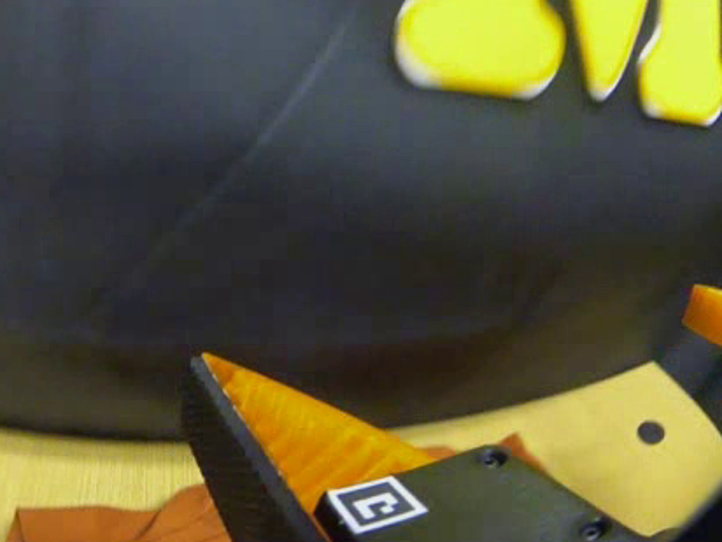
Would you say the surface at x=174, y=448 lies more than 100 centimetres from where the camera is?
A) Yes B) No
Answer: B) No
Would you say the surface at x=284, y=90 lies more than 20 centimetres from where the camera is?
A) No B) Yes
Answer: B) Yes
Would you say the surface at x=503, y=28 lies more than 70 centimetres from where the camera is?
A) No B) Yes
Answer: A) No
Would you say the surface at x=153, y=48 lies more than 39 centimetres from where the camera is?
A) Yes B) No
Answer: B) No
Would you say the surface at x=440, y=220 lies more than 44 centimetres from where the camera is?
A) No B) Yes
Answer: A) No
